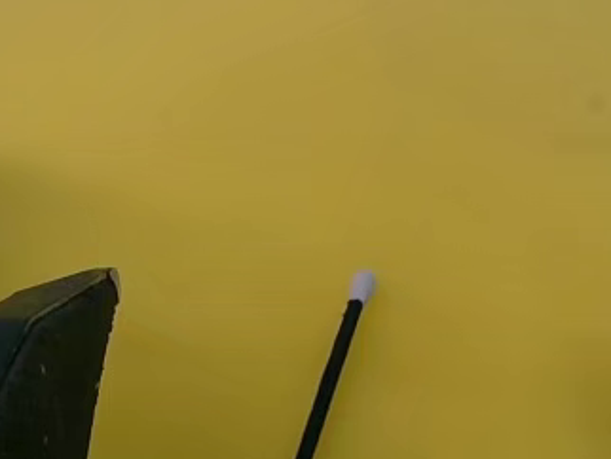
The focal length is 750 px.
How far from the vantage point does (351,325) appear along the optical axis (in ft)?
0.436

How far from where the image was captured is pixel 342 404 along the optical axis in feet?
0.405

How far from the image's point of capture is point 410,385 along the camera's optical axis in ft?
0.414

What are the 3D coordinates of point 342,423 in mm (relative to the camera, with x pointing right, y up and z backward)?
(6, -31, -121)

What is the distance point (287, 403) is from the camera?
0.402ft

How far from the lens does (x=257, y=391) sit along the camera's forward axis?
0.123 m

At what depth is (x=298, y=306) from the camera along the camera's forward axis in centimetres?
13.6

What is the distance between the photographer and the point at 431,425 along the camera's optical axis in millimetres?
121

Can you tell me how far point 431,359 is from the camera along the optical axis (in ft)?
0.426

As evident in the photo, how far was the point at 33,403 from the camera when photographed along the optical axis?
0.239 ft

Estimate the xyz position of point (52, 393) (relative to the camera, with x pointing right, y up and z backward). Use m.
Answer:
(-0.026, -0.017, -0.077)
